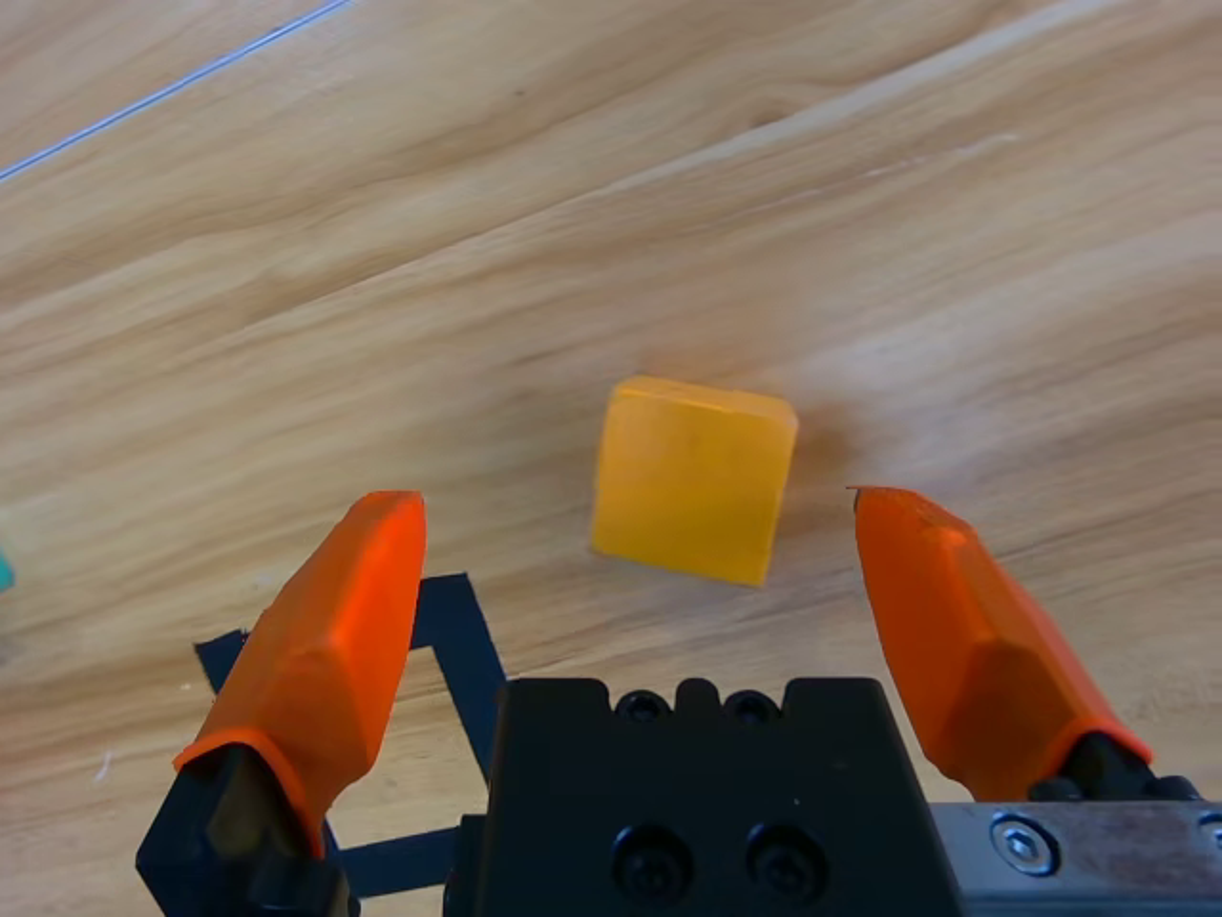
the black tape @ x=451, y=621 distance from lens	22.6 cm
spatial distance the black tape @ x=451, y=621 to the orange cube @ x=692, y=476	10.2 cm
